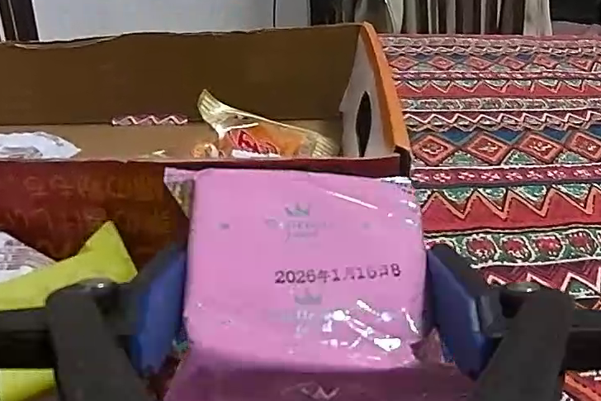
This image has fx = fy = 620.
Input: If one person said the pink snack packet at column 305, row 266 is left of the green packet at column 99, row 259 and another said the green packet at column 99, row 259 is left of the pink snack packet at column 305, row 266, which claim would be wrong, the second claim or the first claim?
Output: the first claim
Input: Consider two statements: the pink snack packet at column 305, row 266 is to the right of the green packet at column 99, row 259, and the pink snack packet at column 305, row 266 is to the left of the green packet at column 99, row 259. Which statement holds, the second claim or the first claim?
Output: the first claim
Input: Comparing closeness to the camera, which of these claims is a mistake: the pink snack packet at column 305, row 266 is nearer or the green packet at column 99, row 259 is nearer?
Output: the green packet is nearer
